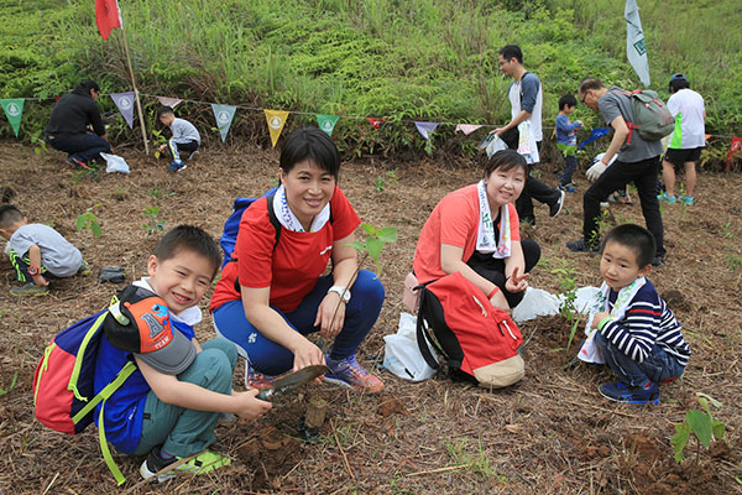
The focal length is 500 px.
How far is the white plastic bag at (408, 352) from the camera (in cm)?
270.7
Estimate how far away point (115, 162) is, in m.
6.10
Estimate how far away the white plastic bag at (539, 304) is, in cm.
327.1
